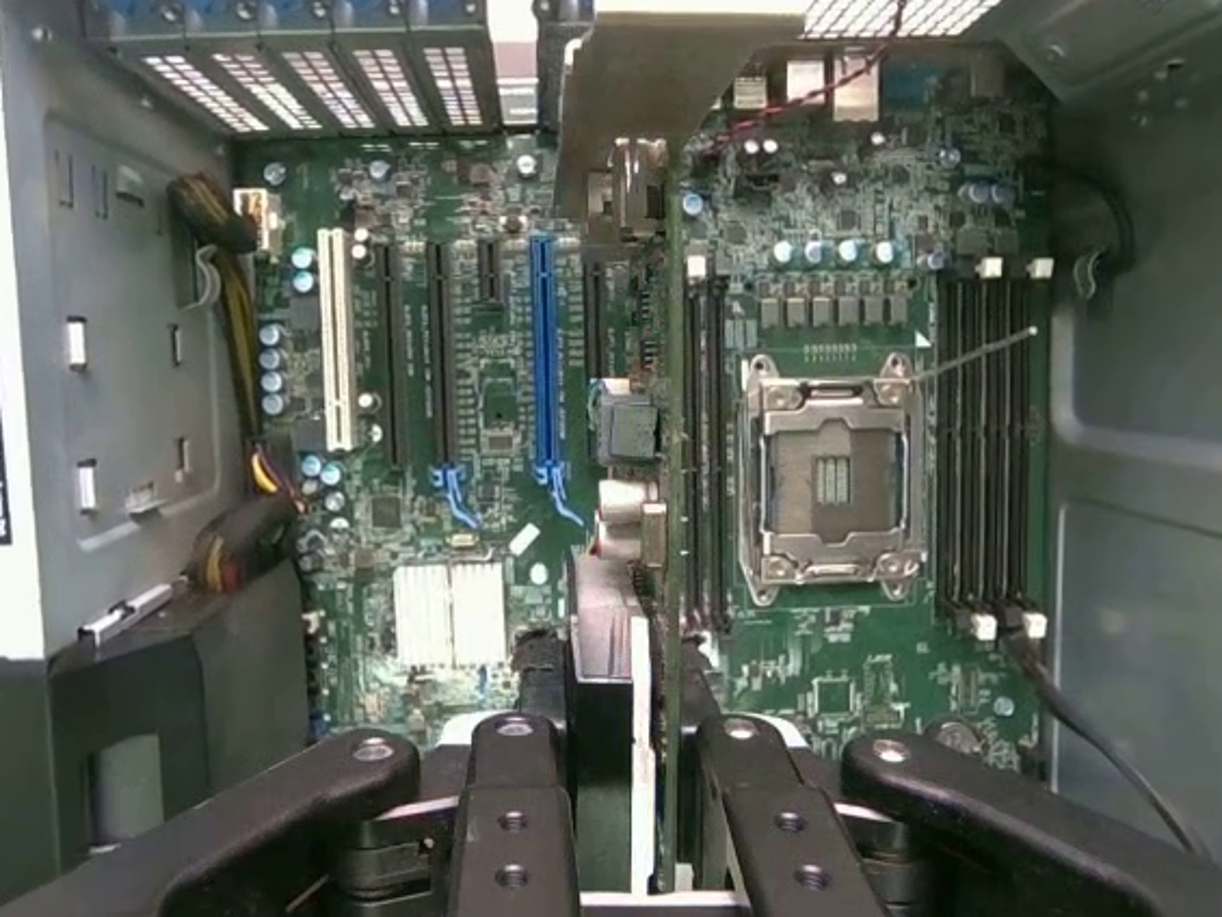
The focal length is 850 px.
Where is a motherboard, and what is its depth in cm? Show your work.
Location: (479, 401)
Edge pixels: (264, 417), (1045, 417)
Size in the image = 1045 - 264 = 781 px
Physical size ≈ 31.9 cm
Depth = focal length × physical size / size in the image = 850 × 31.9 / 781 = 34.7 cm
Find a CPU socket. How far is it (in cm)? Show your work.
Location: (829, 461)
Edge pixels: (829, 380), (832, 583)
Size in the image = √((832 - 829)² + (583 - 380)²) = 203 px
Physical size ≈ 8.3 cm
Depth = focal length × physical size / size in the image = 850 × 8.3 / 203 = 34.8 cm
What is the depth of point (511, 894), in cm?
7.3
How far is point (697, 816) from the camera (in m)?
0.11
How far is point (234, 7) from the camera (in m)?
0.23
